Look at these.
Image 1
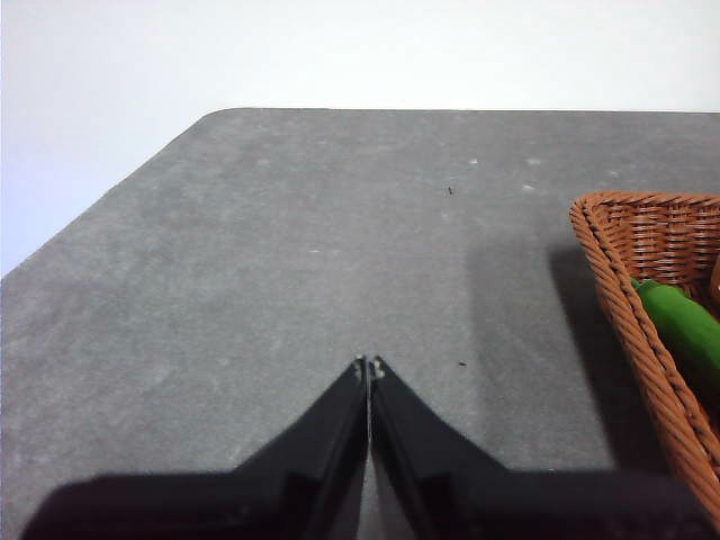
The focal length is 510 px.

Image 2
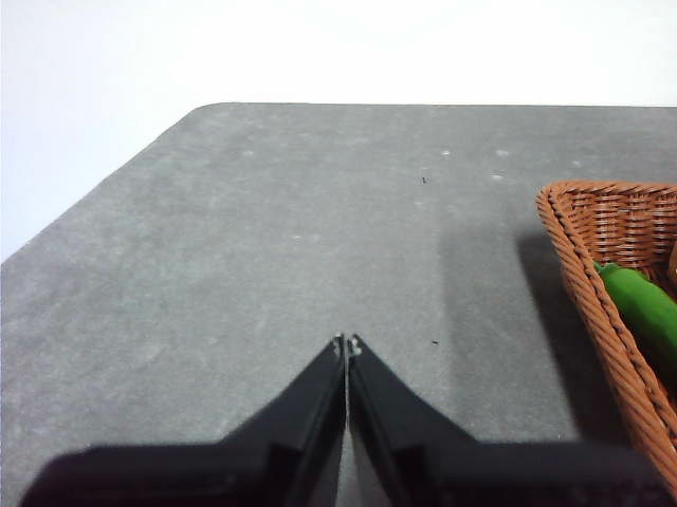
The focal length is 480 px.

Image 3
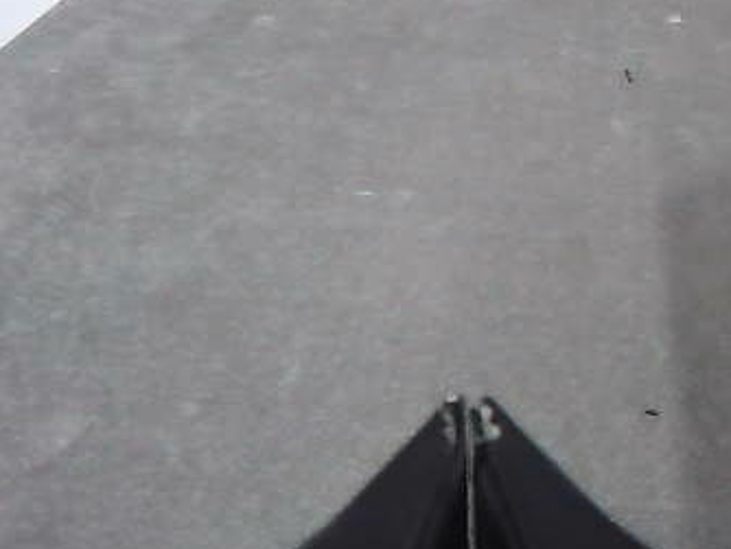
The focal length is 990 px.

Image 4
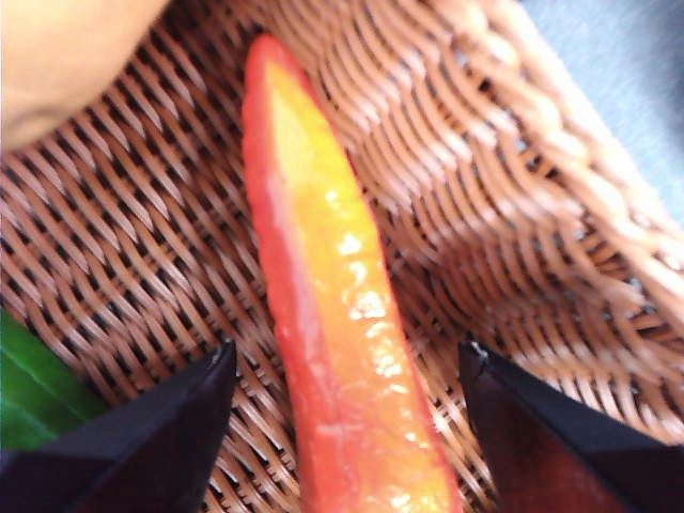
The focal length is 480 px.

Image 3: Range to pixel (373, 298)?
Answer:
35.3 cm from the camera.
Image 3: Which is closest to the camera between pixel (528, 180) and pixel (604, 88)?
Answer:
Pixel (528, 180) is closer.
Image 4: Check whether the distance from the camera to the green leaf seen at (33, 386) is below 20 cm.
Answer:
yes
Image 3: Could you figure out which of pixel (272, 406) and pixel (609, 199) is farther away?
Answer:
Pixel (609, 199) is further.
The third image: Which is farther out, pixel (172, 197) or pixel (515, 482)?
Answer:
Pixel (172, 197) is the farther one.
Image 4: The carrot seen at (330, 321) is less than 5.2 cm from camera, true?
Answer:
no
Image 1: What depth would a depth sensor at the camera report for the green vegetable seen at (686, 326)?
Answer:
Somewhere near 26.7 cm.
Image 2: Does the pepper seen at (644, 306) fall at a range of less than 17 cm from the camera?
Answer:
no
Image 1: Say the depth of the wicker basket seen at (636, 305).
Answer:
It's 24.2 cm away.
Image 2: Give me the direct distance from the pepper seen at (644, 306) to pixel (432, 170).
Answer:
About 29.2 cm apart.
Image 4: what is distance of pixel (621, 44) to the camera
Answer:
Around 15.7 cm.
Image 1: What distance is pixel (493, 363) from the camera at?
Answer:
The camera is 30.1 cm from pixel (493, 363).
